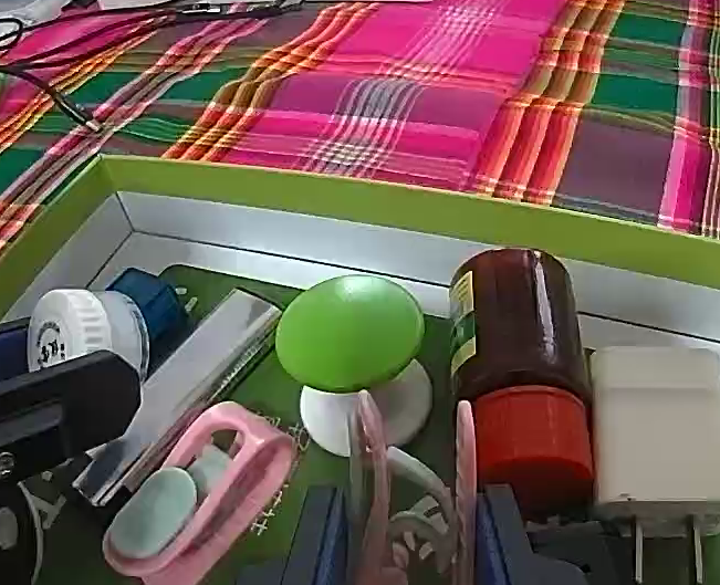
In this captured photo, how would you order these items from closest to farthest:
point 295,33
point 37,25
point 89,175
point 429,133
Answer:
point 89,175
point 429,133
point 295,33
point 37,25

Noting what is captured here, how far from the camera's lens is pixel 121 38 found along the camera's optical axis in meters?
0.396

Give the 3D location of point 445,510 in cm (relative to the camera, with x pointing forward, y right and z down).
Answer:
(13.1, 1.7, 4.4)

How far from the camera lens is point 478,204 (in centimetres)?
17.0

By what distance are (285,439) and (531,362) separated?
0.191ft

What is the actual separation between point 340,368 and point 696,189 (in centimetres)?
14.7

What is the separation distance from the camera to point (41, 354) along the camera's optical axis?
142mm

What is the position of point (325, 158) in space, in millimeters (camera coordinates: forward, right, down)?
(255, -13, -51)

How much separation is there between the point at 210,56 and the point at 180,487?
266 mm

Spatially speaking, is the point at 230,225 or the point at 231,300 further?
the point at 230,225

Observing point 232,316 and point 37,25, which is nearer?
point 232,316

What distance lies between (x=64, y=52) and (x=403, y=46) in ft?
0.768

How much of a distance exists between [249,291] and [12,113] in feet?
0.821

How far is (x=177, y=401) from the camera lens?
0.555 feet

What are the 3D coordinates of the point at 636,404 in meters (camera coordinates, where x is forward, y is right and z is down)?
(0.137, 0.059, 0.024)

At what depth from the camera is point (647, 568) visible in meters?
0.129

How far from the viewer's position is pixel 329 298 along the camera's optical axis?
0.158 metres

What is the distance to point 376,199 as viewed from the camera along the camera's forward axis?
183 mm

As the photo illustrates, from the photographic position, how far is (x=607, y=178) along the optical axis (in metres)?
0.223

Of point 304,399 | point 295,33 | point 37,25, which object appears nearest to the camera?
point 304,399

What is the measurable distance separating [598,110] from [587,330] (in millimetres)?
107

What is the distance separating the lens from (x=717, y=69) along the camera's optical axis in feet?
0.910
